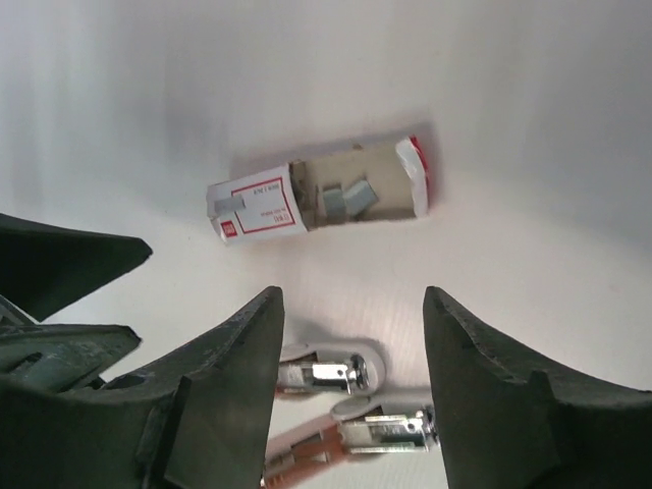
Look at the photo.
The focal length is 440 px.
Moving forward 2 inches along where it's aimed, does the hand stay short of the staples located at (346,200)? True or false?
true
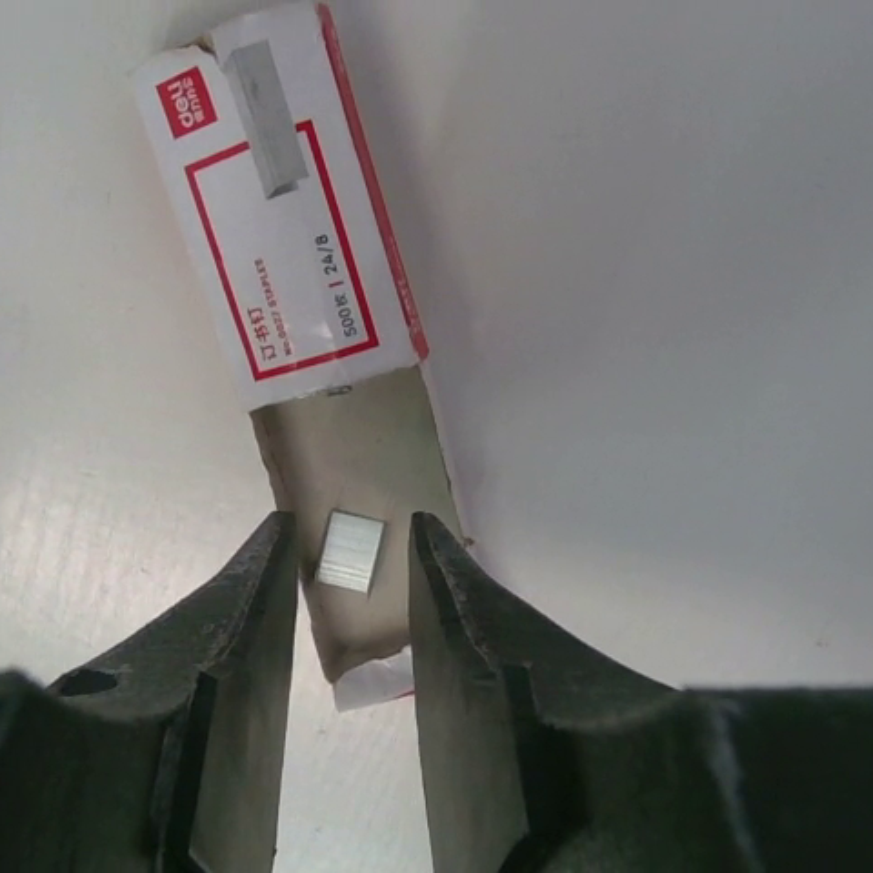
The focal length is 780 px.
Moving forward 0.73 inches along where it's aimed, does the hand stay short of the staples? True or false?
false
